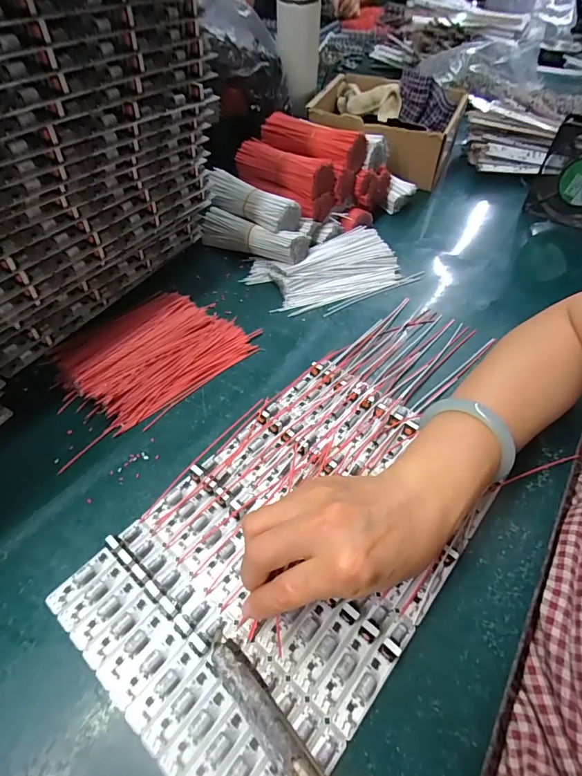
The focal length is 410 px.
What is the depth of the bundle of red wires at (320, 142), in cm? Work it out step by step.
Edges: (263, 124), (366, 156)
Real span ≈ 14.0 cm
Apparent span = √((366 - 263)² + (156 - 124)²) = 108 px
Depth = focal length · real span / apparent span = 410 · 14.0 / 108 = 53.1 cm
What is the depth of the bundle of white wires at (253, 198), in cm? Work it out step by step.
Edges: (207, 183), (300, 224)
Real span ≈ 12.7 cm
Apparent span = √((300 - 207)² + (224 - 183)²) = 102 px
Depth = focal length · real span / apparent span = 410 · 12.7 / 102 = 51.0 cm
